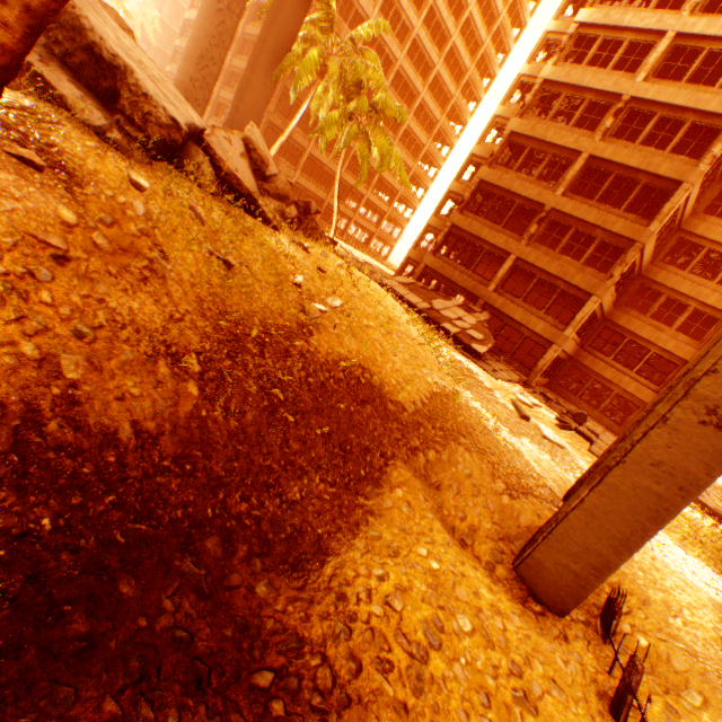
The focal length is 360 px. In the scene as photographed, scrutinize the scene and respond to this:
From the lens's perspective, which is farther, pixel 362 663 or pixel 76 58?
pixel 76 58

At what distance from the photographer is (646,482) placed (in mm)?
6047

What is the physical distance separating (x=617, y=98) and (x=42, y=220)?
83.0ft

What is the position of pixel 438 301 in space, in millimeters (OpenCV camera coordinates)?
(4368, -3348, 20406)

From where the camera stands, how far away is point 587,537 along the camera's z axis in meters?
6.46

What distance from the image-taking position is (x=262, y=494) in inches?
211

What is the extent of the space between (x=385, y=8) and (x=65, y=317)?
47051 mm

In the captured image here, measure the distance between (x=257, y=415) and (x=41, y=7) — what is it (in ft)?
16.3

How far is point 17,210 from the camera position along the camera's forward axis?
3.82m

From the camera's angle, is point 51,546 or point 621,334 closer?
point 51,546

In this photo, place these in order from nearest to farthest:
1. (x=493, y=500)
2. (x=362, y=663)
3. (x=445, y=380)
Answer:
1. (x=362, y=663)
2. (x=493, y=500)
3. (x=445, y=380)

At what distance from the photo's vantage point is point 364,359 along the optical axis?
27.7 ft

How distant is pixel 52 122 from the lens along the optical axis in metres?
4.88

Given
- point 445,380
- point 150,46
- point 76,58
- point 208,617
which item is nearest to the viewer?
point 208,617

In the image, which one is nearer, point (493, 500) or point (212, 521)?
point (212, 521)

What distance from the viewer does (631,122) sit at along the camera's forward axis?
2020 centimetres

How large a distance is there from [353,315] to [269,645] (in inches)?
271

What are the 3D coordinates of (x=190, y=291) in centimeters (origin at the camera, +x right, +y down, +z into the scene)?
(-252, -102, 532)

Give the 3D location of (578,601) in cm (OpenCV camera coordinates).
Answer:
(399, 443, 664)

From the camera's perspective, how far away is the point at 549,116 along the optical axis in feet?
67.3

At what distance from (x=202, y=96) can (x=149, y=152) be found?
16765 mm

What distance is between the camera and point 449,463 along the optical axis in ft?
28.2

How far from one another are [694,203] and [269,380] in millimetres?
26051
